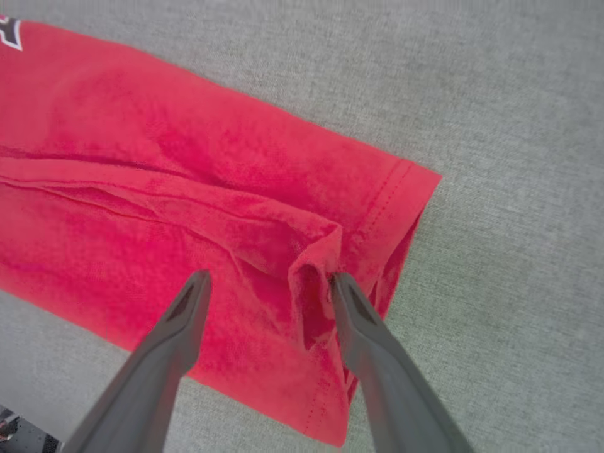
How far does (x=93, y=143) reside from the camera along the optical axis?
143 millimetres

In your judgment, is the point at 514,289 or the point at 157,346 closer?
the point at 157,346

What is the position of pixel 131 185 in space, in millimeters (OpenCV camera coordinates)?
(-79, -19, 136)

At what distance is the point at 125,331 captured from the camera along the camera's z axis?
14.4 cm

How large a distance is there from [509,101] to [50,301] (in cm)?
24.1

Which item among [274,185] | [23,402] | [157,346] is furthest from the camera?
[23,402]

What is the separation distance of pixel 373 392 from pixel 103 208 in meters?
0.143

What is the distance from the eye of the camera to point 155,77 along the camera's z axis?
14.2cm

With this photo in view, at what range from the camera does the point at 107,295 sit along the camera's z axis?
0.474 feet

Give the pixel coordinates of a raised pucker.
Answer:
(312, 282)

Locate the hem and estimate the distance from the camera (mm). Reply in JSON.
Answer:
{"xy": [399, 187], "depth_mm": 130}

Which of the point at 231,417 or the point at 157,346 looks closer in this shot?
the point at 157,346

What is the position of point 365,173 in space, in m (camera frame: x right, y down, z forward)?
(0.026, -0.022, 0.131)

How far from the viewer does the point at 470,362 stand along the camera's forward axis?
0.141 meters

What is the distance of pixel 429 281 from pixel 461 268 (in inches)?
0.56

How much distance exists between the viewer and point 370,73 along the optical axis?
0.475ft

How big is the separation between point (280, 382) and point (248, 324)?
0.095 ft

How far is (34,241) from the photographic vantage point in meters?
0.148

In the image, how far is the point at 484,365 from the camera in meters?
0.141
